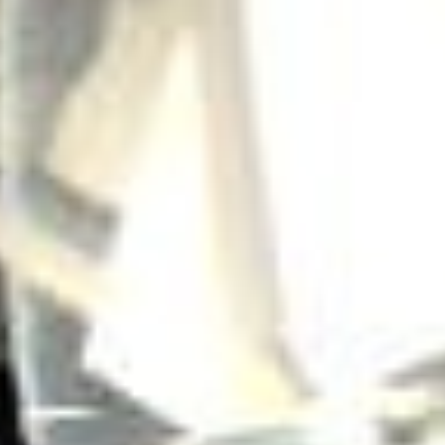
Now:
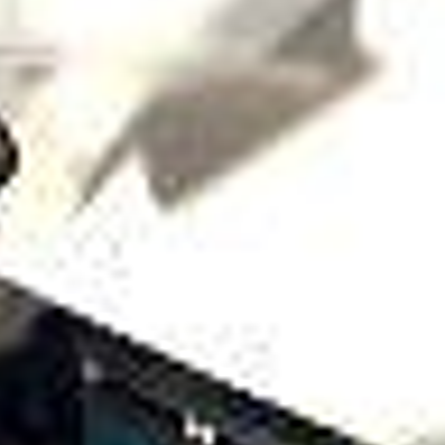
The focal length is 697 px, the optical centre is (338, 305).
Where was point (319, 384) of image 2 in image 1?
out of view
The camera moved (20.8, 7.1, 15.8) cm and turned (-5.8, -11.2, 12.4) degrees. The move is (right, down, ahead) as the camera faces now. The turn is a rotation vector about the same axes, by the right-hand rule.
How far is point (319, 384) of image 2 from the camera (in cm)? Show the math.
Same point in image 1: out of view, so can't triangulate
Estimated depth ≈ 25.6 cm
